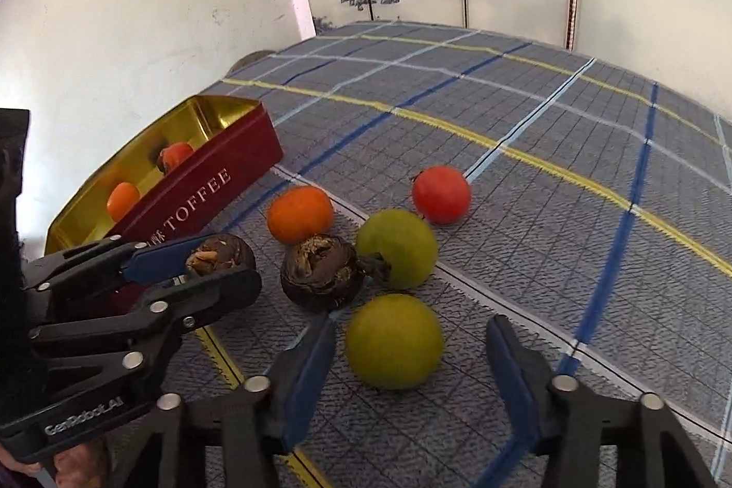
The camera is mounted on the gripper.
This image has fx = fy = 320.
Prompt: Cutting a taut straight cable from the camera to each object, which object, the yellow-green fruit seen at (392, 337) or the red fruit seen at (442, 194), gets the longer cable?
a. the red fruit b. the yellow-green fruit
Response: a

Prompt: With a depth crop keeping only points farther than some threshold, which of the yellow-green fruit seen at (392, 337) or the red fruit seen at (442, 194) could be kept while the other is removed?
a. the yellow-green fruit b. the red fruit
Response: b

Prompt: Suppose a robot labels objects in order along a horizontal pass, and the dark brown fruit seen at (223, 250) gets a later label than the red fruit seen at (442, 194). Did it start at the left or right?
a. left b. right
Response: b

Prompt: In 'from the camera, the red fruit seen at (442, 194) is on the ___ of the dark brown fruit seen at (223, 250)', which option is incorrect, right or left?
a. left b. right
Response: a

